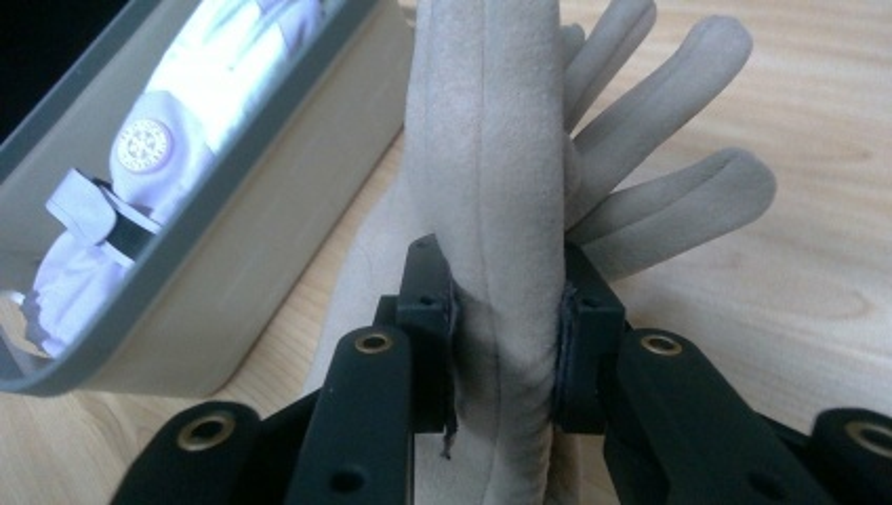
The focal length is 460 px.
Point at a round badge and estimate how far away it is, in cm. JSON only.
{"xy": [144, 139], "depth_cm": 24.0}
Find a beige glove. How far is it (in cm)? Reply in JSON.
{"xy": [499, 184], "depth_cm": 7.6}
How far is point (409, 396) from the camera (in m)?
0.061
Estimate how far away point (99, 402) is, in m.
0.280
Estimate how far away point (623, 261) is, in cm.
10.7
